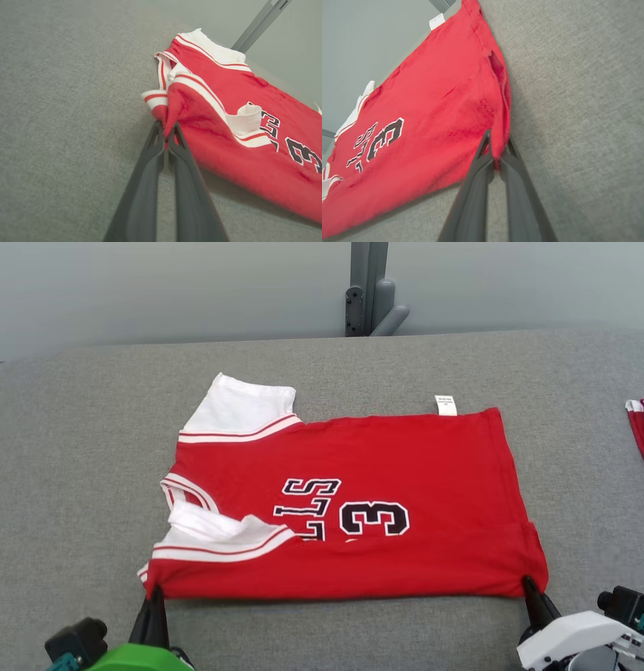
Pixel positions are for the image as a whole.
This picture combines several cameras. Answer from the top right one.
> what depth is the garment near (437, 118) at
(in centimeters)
16.4 centimeters.
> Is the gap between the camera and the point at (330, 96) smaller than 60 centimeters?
No.
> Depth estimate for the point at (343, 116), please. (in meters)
0.936 meters.
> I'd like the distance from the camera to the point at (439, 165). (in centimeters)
13.6 centimeters.
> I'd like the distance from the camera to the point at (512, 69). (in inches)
5.4 inches.
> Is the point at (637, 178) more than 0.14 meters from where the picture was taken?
No.
